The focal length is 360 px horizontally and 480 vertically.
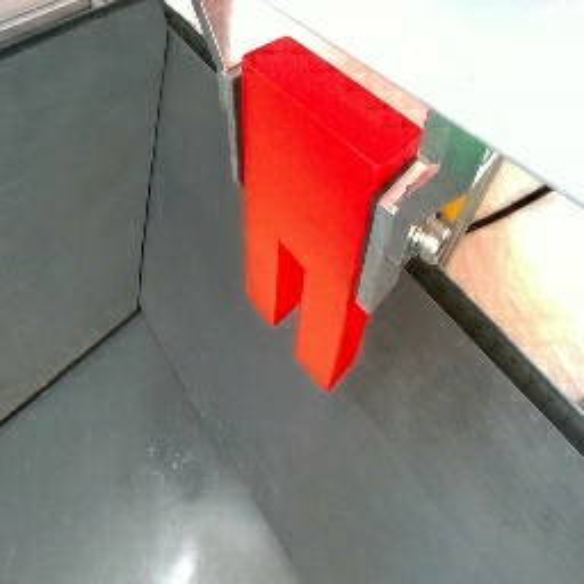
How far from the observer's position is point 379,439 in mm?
262

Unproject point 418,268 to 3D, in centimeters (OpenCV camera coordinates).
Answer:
(10.0, -1.5, 26.7)

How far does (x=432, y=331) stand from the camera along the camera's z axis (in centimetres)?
24.5

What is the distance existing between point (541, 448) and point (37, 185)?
43.1cm

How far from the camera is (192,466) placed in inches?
13.24

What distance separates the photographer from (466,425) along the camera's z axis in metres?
0.234

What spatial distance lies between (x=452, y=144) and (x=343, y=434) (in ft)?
0.710

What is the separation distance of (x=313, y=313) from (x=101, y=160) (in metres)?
0.300

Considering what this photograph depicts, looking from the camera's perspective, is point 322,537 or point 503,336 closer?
point 503,336

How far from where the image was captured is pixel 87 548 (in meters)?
0.305

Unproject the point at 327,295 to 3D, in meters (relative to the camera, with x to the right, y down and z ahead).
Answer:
(0.017, 0.000, 0.148)

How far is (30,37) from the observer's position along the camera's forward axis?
32.6 cm

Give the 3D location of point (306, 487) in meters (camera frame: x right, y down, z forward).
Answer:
(0.018, 0.118, 0.291)

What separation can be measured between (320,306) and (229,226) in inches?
7.69

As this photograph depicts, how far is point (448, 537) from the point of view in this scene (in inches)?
9.43

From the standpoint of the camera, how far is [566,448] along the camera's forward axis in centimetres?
20.9

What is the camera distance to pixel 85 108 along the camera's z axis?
1.130ft

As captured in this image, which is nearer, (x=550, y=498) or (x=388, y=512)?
(x=550, y=498)

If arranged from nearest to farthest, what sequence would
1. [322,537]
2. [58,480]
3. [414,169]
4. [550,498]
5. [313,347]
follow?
[414,169], [313,347], [550,498], [322,537], [58,480]

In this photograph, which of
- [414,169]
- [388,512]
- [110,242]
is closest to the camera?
[414,169]

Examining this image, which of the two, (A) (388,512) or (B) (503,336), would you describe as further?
(A) (388,512)

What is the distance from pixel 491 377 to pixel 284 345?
15.3 centimetres

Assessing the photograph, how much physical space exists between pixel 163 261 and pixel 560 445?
34.8cm
